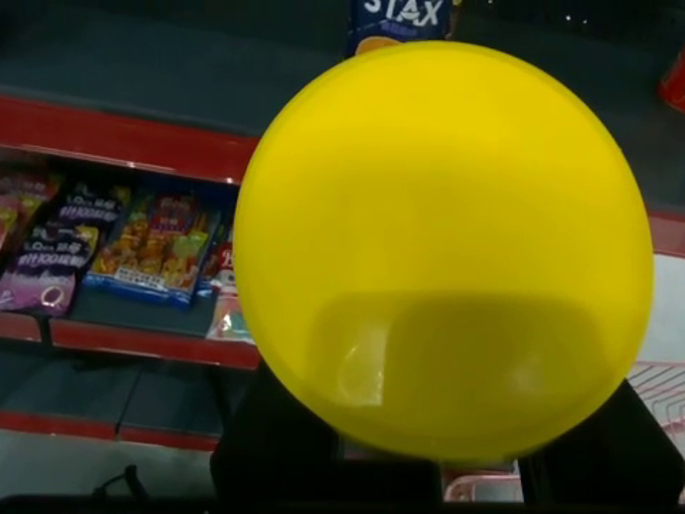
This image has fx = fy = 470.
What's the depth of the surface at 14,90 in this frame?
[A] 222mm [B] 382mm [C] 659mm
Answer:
[B] 382mm
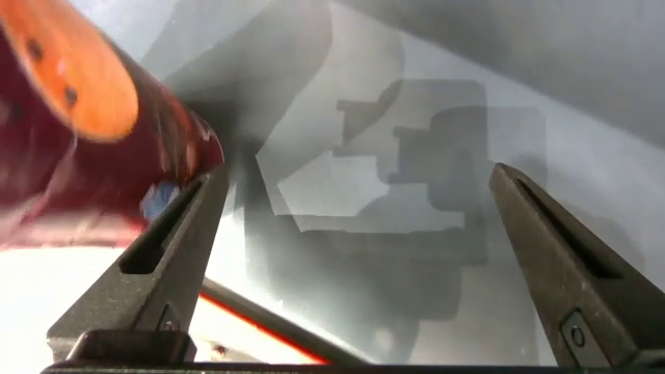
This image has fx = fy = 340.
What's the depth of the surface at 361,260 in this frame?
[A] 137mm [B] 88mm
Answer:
[A] 137mm
